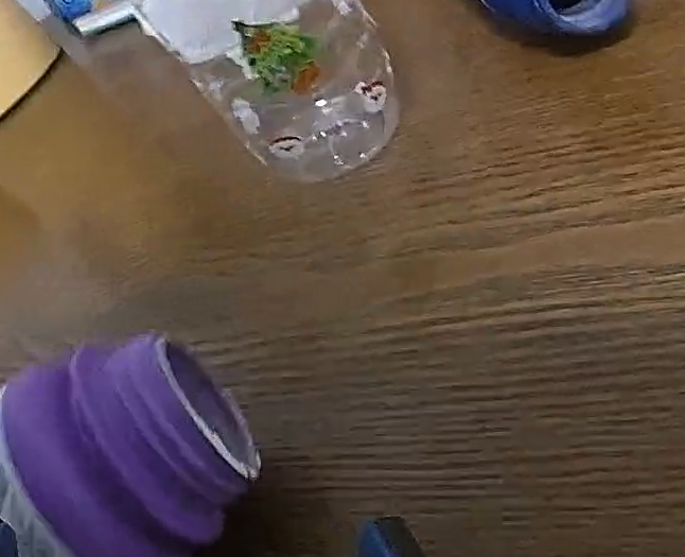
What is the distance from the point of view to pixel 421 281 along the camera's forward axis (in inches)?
7.31

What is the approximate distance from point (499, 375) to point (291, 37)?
0.368 feet

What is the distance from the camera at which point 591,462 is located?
5.19 inches

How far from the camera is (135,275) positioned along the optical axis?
25.1 centimetres

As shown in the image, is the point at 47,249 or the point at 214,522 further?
the point at 47,249

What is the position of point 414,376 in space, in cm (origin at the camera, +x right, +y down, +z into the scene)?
(1.9, 2.4, 16.6)

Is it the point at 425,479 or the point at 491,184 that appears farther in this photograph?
the point at 491,184

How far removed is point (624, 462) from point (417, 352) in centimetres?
6.3

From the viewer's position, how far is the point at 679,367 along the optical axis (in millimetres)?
136

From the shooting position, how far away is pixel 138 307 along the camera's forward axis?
0.771ft

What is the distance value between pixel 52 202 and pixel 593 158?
28.0cm

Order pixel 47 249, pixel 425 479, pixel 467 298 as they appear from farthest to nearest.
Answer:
pixel 47 249 > pixel 467 298 > pixel 425 479

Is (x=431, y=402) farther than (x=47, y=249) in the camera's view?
No

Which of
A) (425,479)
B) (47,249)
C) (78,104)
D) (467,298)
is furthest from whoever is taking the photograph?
(78,104)

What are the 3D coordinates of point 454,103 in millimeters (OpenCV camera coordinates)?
(43, -64, 233)

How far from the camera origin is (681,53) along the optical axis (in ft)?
0.654

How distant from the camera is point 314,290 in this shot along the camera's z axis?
202 mm

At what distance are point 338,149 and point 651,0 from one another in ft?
0.480

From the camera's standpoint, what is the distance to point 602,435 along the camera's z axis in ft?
0.442

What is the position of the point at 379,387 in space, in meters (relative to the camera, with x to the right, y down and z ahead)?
(0.010, 0.028, 0.169)

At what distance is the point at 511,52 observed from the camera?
0.239 meters

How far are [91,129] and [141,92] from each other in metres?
0.039

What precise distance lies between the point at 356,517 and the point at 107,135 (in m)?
0.291
